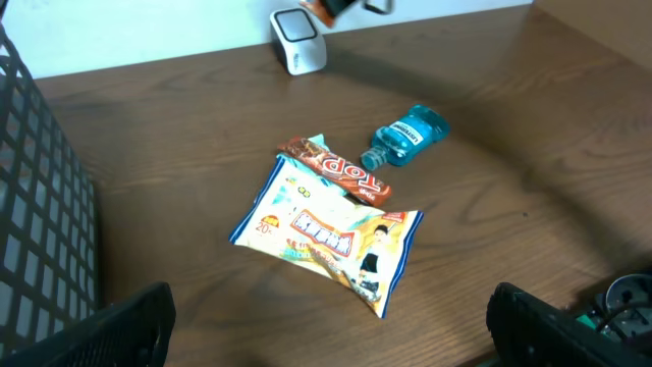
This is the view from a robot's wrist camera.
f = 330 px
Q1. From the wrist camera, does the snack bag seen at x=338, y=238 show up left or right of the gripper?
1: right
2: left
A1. 1

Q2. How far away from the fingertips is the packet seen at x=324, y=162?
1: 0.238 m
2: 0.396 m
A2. 2

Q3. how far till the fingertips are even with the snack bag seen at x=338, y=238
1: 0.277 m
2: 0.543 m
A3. 1

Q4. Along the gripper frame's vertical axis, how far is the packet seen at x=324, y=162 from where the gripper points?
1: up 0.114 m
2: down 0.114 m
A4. 2

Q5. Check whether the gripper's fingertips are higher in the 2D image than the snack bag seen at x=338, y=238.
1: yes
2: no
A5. 2

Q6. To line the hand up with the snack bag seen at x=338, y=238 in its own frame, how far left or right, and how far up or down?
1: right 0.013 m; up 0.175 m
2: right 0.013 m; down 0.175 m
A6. 2

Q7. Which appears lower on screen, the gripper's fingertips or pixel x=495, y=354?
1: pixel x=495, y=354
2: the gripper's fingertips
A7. 1

